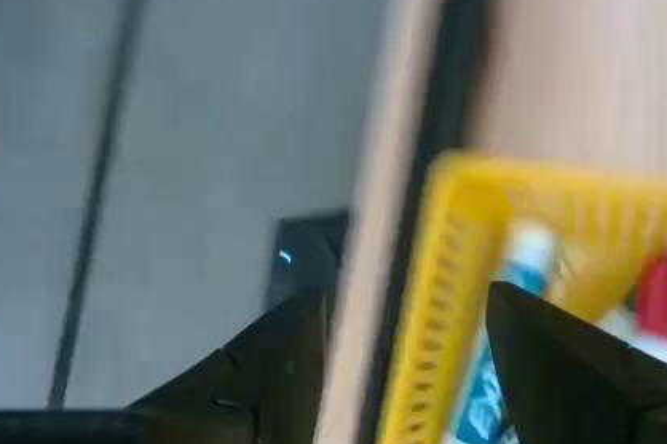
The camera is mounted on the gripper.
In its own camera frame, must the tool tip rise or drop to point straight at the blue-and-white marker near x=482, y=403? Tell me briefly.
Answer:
Down from the camera's view.
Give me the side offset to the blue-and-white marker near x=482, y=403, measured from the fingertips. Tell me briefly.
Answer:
Approximately 3.1 cm right.
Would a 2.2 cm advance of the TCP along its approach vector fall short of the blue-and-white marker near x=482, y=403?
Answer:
yes
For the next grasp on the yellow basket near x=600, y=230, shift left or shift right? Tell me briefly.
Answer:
Confirmed: right.
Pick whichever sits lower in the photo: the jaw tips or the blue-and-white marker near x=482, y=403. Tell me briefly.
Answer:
In the photo, the blue-and-white marker near x=482, y=403 appears lower than the jaw tips.
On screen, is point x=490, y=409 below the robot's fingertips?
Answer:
Yes.
